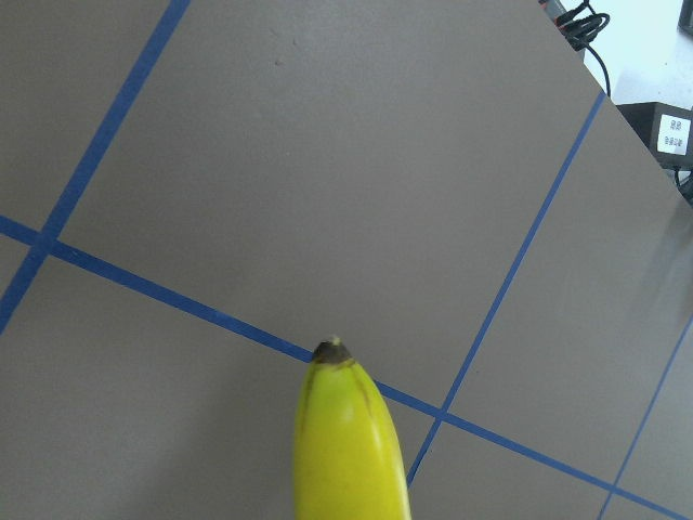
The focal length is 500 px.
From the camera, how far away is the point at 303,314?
1.372ft

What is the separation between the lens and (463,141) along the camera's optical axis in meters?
0.470

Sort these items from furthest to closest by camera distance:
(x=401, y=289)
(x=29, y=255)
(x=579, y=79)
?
1. (x=579, y=79)
2. (x=401, y=289)
3. (x=29, y=255)

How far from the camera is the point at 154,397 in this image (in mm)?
368

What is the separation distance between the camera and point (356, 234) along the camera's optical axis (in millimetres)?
430

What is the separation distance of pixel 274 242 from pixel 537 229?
1.000 ft

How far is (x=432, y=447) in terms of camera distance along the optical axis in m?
0.525

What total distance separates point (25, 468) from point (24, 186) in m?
0.186

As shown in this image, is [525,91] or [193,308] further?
[525,91]

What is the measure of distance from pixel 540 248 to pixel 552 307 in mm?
78

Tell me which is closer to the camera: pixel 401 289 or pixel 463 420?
pixel 401 289

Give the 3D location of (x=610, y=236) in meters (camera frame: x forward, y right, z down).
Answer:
(0.613, 0.322, -0.031)

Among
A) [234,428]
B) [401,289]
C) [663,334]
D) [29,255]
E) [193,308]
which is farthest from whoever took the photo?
[663,334]

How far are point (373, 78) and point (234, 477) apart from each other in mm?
346

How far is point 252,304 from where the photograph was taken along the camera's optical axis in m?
0.393

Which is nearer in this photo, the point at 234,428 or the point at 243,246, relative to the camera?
the point at 243,246

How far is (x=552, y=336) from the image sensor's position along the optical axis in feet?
1.945

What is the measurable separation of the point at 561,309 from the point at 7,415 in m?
0.545

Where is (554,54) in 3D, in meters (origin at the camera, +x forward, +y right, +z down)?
(0.508, 0.211, -0.210)

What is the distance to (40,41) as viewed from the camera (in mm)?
295

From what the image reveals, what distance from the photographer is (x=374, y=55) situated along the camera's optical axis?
0.407 meters

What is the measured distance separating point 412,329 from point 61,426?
29.6cm

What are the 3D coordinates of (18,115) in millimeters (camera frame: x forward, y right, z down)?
(296, -194, -87)
